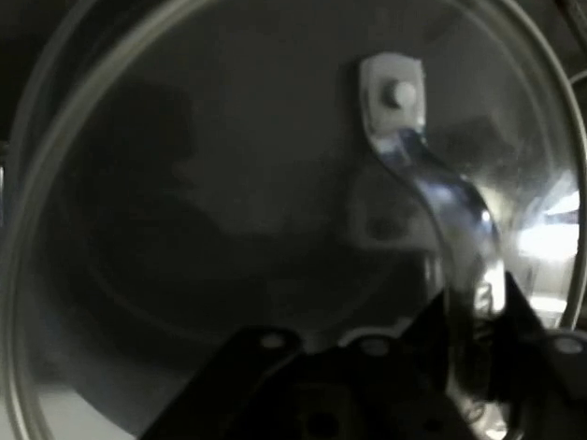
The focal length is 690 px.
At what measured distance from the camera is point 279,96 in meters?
0.165

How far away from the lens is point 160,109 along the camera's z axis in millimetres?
160

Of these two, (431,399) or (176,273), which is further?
(176,273)

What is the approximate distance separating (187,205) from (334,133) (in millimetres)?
39

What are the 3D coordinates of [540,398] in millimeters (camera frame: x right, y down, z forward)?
(43, 31, 116)

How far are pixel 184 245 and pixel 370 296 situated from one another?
4.8 cm

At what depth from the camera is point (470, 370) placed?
0.384 ft

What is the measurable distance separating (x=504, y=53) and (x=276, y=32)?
0.206 ft

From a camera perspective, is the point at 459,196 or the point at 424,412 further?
the point at 459,196

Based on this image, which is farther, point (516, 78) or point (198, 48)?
point (516, 78)

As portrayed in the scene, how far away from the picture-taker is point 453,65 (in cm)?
17.7

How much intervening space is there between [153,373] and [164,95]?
0.066m

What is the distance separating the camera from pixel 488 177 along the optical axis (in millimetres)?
185

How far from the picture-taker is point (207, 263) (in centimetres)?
16.9

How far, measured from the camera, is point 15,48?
285 mm

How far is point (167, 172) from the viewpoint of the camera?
0.536 feet

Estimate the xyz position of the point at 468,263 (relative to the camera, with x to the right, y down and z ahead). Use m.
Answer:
(0.037, 0.009, 0.140)

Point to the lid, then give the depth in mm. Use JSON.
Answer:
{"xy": [264, 168], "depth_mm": 168}
